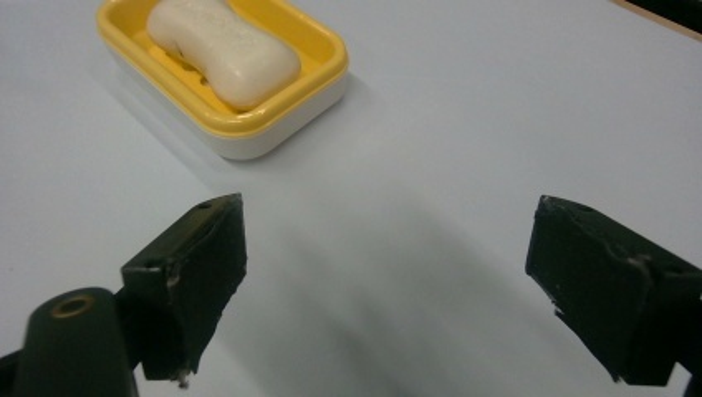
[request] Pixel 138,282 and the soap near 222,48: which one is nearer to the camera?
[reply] pixel 138,282
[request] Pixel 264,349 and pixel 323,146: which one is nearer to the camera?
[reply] pixel 264,349
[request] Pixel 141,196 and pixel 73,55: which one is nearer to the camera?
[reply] pixel 141,196
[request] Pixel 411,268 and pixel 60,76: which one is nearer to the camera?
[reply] pixel 411,268
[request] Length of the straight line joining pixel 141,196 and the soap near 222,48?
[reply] 3.4 in
